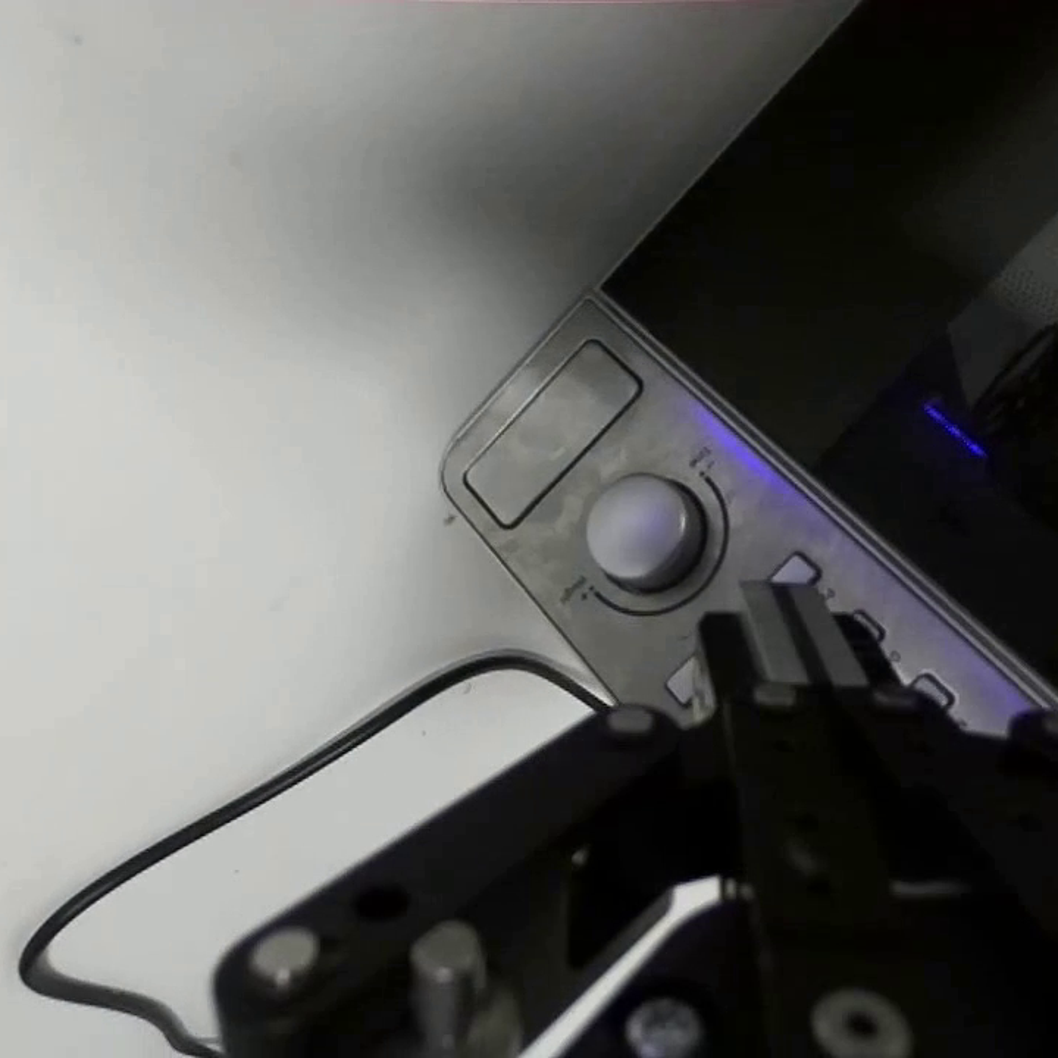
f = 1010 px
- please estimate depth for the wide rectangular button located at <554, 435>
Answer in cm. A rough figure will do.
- Close to 30cm.
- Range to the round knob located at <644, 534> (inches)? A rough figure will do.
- I'd say 10in.
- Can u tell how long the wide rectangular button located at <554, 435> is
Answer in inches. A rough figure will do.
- Estimated 2in.
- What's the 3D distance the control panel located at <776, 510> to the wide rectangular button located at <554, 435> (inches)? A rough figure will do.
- Estimated: 3in.
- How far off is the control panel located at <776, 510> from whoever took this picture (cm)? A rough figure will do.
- Roughly 26cm from the viewpoint.
